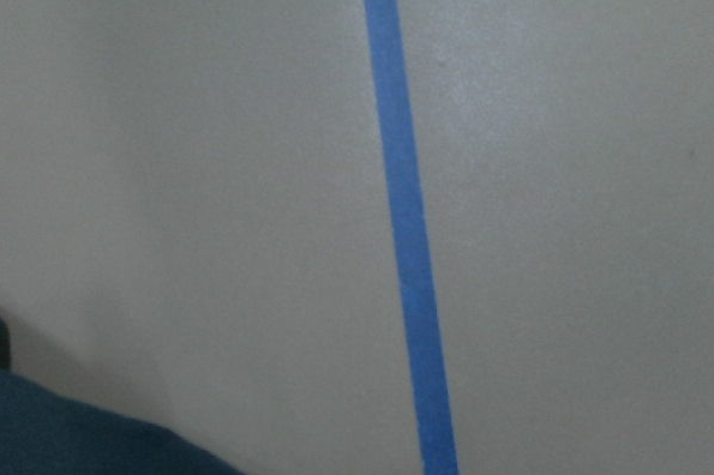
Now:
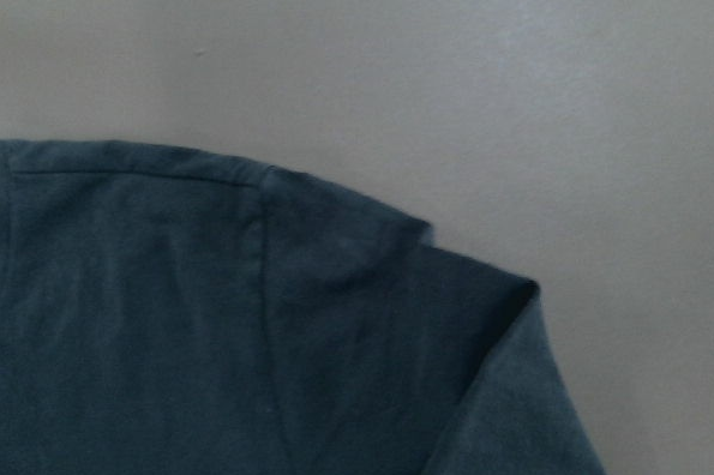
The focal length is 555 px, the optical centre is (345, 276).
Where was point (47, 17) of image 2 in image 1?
out of view
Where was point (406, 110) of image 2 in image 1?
[8, 166]
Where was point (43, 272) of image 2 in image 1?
out of view
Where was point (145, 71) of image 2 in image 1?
out of view
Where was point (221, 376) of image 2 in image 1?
out of view
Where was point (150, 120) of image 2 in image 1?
out of view
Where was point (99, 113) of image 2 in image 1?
out of view
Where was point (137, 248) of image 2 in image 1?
out of view
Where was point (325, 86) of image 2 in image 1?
out of view
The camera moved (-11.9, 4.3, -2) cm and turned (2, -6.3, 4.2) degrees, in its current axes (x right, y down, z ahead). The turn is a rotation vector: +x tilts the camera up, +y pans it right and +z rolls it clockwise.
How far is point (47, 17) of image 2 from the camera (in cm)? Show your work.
Match in image 1: out of view, so can't triangulate
Depth by eye: about 26.7 cm
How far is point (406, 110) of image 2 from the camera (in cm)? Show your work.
Match in image 1: (8, 166)
Lens distortion: small
Corrected for the turn = (8, 166) rotated by (-2, 6.3, -4.2) degrees = (82, 213)
Parallax in x = 82 - 406 = -324 px
Pixels from centre = 82 - 345 = -263 px
Depth = (focal length * move right - pixels from centre * move ahead) / parallax = (555 * (-11.9) - (-263) * (-2)) / (-324) = (-6604.5 - 526) / (-324) = -7130.5 / (-324) = 22.0 cm
